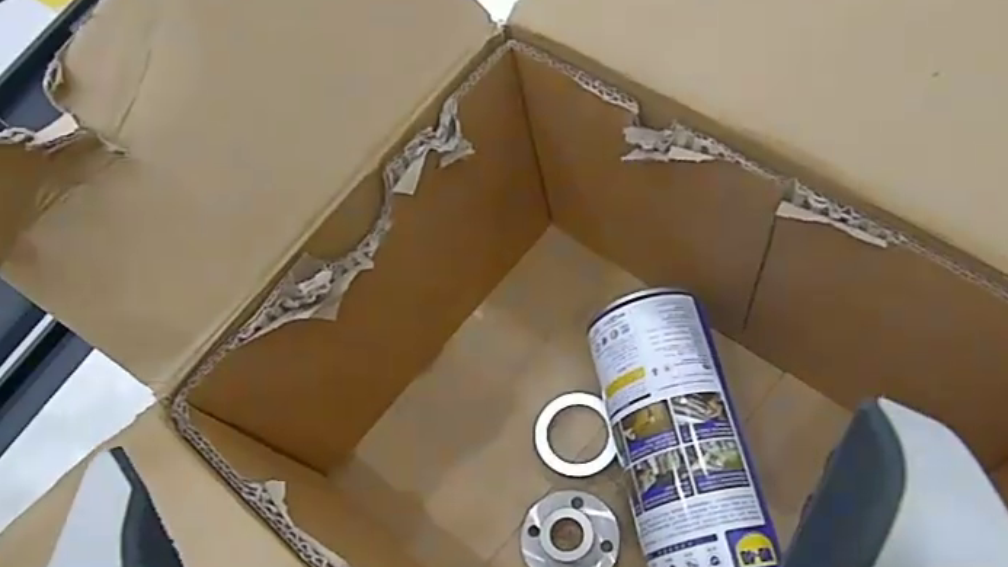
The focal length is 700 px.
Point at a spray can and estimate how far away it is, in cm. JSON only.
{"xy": [674, 464], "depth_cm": 33.8}
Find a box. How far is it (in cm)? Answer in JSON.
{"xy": [912, 89], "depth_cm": 25.7}
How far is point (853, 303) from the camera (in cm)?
30.0
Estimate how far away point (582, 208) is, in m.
0.41
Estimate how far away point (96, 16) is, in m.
0.27
